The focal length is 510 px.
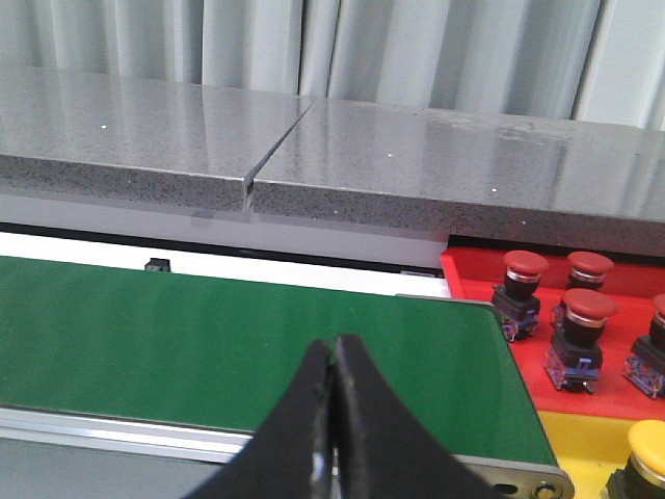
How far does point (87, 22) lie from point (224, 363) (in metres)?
1.10

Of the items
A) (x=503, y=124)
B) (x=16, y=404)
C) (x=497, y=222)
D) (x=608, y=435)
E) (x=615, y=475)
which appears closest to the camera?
(x=16, y=404)

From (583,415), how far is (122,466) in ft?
0.93

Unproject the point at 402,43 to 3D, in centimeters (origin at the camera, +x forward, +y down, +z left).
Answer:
(110.5, -41.7, -15.7)

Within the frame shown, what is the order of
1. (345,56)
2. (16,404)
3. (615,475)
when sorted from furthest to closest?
(345,56) > (615,475) > (16,404)

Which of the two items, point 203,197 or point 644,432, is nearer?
point 644,432

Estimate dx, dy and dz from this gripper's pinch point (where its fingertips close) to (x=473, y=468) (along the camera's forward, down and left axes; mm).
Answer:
(133, 79, -66)

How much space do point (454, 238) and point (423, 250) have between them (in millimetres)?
36

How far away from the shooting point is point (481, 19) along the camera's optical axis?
1075 millimetres

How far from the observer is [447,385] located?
30.1 centimetres

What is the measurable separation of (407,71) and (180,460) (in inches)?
39.91

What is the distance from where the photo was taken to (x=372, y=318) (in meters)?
0.36

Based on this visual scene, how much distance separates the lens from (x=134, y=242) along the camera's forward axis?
591 millimetres

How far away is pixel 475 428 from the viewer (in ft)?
0.89

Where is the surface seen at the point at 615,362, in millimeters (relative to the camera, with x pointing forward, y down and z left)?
(445, 107, -246)

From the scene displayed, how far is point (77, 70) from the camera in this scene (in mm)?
1159

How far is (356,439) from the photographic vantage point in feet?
0.24

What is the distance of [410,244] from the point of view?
56.4cm

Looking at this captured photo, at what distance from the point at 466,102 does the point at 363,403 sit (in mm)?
1145

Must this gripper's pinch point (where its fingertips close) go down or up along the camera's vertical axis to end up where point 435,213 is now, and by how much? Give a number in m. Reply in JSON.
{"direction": "up", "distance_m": 0.057}

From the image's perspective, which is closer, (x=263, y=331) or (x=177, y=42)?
(x=263, y=331)

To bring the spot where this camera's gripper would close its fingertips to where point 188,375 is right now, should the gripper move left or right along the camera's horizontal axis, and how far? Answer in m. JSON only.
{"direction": "left", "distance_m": 0.082}

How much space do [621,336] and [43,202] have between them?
0.61 metres

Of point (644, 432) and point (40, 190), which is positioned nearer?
point (644, 432)

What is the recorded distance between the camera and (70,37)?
3.765 ft

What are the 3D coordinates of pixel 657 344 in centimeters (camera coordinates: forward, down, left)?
(39.9, 8.3, -25.3)

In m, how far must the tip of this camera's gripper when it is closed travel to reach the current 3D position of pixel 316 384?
0.03
